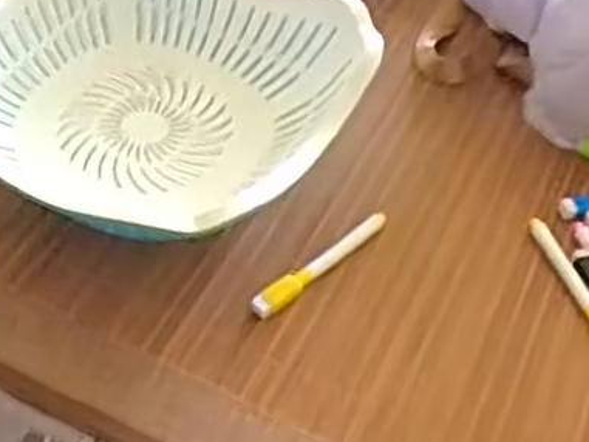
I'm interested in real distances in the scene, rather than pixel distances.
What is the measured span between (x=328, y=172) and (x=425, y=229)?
0.257 feet

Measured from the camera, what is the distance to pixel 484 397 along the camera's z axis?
58.8 centimetres

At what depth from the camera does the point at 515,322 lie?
62.5 cm

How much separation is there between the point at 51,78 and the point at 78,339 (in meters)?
0.213

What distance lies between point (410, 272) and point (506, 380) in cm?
8.9

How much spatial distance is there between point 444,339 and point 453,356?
1.2 centimetres

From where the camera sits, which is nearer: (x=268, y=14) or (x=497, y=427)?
(x=497, y=427)

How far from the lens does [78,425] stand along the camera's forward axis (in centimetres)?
55.6

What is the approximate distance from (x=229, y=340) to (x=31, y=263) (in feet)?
0.449

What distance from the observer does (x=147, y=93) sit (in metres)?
0.708

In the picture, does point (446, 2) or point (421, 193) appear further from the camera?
point (446, 2)

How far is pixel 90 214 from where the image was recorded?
0.560 meters

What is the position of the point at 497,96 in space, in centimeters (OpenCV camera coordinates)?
(15.3, -9.5, 77.2)

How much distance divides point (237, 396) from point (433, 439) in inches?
4.34

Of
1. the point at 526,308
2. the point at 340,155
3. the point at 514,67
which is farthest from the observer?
the point at 514,67

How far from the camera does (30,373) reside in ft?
1.844

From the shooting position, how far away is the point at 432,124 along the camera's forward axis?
0.742 meters

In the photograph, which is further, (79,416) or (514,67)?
(514,67)

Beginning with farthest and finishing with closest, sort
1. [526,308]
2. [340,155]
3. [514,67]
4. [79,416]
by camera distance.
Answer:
1. [514,67]
2. [340,155]
3. [526,308]
4. [79,416]

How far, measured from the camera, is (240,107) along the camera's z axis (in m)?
0.706

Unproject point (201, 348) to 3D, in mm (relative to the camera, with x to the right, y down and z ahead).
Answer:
(-55, 75, 586)

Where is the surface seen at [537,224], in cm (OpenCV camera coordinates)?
(15.8, 0.2, 67.5)

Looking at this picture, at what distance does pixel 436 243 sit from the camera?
2.161 feet
